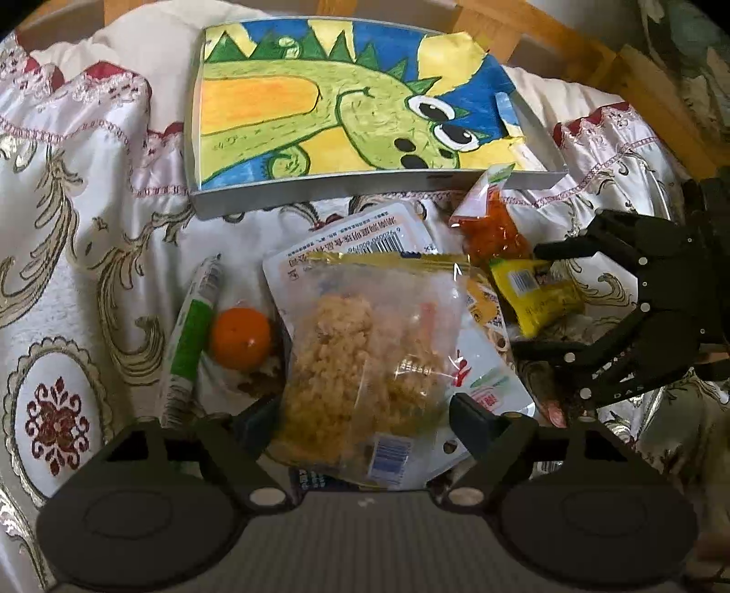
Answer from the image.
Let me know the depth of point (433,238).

around 0.253 m

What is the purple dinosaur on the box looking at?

The dinosaur is green, not purple.

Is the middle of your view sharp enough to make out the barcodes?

Yes, the barcodes are visible.

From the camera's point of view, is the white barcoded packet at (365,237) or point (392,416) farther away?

the white barcoded packet at (365,237)

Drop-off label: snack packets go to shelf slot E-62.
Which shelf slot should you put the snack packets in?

Slot E-62

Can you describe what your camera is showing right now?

Packaged snacks and a small orange fruit lie on a patterned white cloth beside a box with a cartoon dinosaur on it, with black gripper parts in the foreground.

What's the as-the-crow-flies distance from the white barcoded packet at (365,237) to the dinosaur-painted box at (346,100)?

around 0.185 m

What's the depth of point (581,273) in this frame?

around 0.286 m

